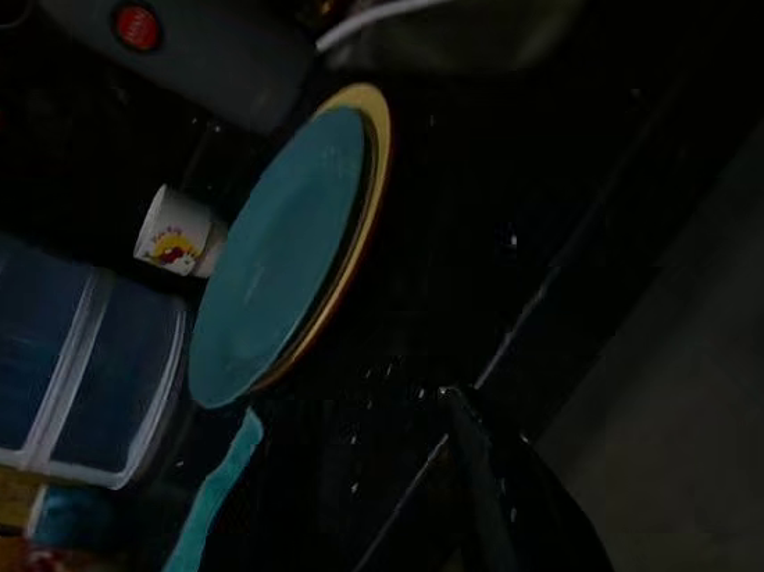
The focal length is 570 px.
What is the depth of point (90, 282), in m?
0.560
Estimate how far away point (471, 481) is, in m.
0.084
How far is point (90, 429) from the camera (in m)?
0.540
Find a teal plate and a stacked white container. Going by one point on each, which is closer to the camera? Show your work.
Teal plate: at (277, 256), depth ≈ 40.5 cm
Stacked white container: at (35, 367), depth ≈ 51.4 cm
Comparison: 40.5 < 51.4
Closer to the camera: teal plate
